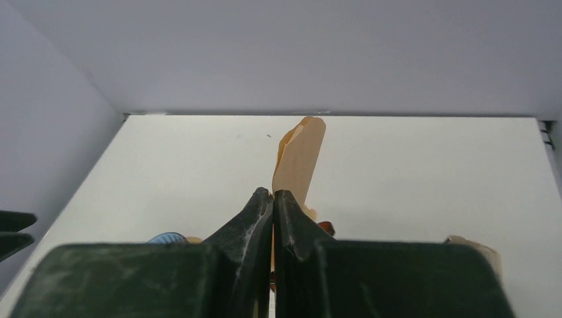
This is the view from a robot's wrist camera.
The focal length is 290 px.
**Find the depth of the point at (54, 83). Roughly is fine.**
The picture puts the point at (54, 83) at a depth of 79 cm.

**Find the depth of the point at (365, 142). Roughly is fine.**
The picture puts the point at (365, 142) at a depth of 65 cm.

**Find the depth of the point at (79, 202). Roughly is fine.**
The picture puts the point at (79, 202) at a depth of 77 cm.

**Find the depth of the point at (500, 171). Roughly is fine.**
The picture puts the point at (500, 171) at a depth of 54 cm.

